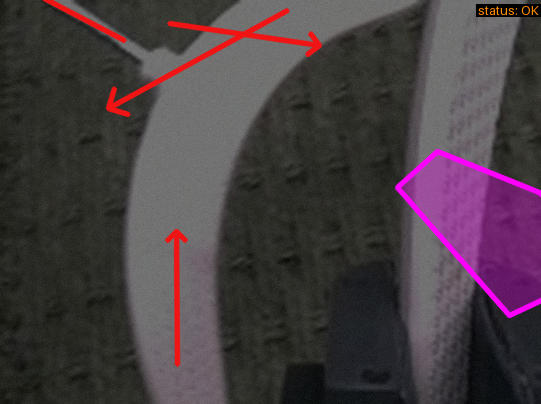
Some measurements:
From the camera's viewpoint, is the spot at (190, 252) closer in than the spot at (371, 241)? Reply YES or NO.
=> YES
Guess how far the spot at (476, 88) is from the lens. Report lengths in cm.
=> ~8.8 cm
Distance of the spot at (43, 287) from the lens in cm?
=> ~21.1 cm
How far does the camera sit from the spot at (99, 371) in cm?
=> ~19.8 cm
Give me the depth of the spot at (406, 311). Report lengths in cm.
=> ~8.7 cm
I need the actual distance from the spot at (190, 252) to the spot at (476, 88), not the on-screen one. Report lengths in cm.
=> ~4.2 cm
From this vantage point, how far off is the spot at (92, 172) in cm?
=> ~23.1 cm
